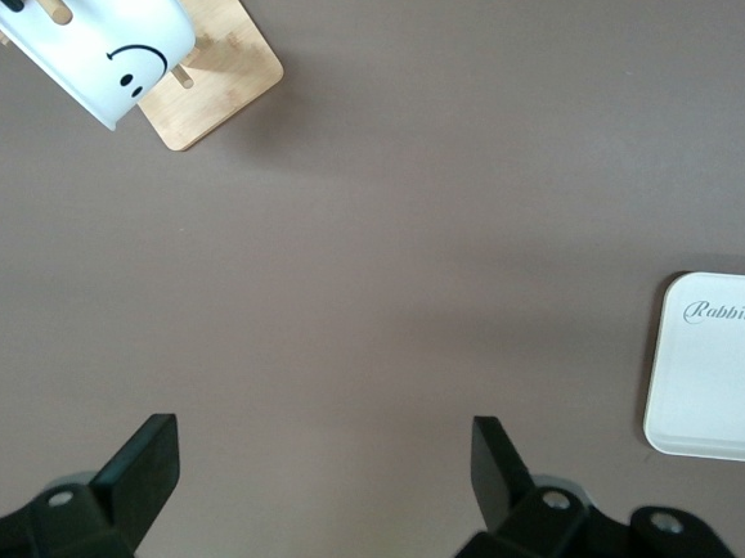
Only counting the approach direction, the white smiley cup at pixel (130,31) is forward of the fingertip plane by 5.7 inches.
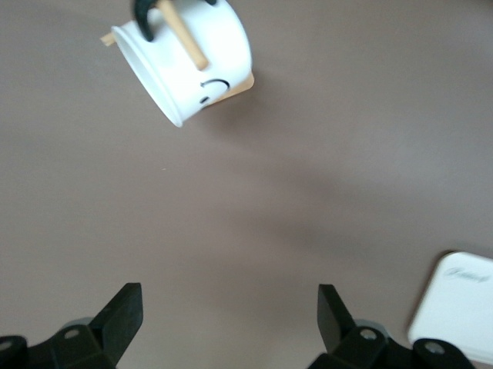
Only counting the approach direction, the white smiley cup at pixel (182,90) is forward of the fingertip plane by 3.4 inches.
